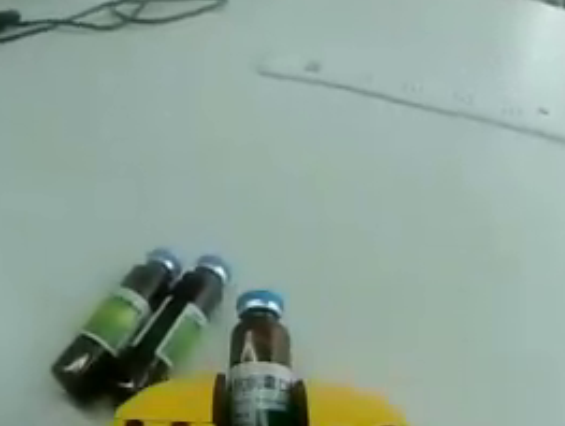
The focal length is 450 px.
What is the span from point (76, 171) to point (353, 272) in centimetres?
16.4

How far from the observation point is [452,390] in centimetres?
15.5

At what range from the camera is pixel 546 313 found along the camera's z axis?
0.181 metres

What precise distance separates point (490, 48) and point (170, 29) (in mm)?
354

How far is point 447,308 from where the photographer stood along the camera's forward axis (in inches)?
7.29

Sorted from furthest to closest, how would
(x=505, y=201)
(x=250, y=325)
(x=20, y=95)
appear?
(x=20, y=95), (x=505, y=201), (x=250, y=325)

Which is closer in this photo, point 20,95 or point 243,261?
point 243,261

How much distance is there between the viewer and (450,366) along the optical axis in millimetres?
163

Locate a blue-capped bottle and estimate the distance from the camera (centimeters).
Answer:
(258, 384), 10.5 centimeters

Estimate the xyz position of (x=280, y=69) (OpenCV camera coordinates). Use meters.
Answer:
(-0.001, -0.116, 0.355)

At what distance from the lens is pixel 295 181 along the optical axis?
24.8 centimetres

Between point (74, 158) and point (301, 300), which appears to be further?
point (74, 158)

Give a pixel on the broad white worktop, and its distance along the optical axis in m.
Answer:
[467, 254], 0.210 m

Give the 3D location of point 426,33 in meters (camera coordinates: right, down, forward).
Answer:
(0.165, -0.199, 0.463)

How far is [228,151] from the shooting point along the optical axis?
10.43 inches

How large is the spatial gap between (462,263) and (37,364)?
0.191 meters

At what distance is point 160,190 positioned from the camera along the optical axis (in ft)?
0.771

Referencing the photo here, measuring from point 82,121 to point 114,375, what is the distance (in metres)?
0.202

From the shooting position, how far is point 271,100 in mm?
318
